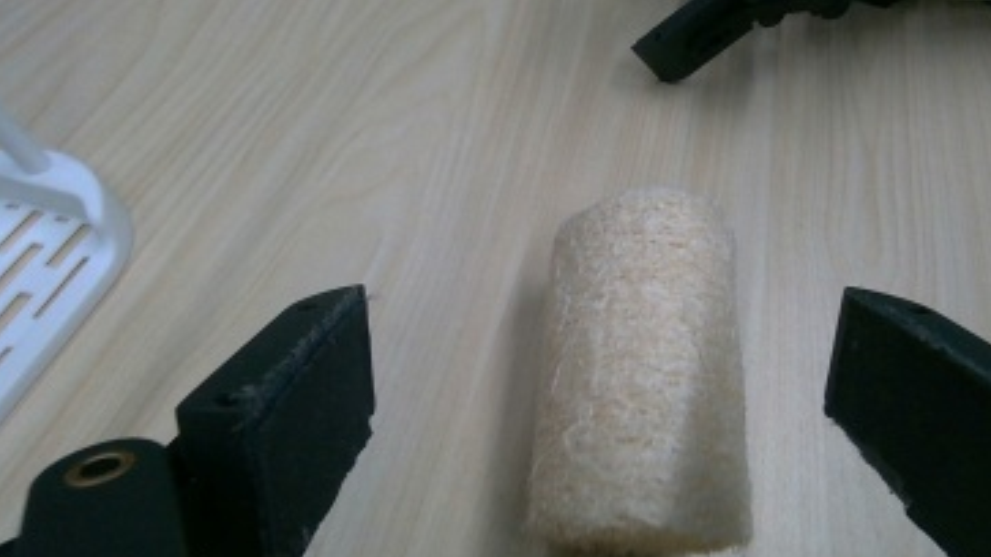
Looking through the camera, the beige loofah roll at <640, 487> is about 11.0 cm away.
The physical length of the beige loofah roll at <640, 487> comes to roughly 7.9 cm.
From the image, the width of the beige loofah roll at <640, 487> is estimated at 4.4 cm.
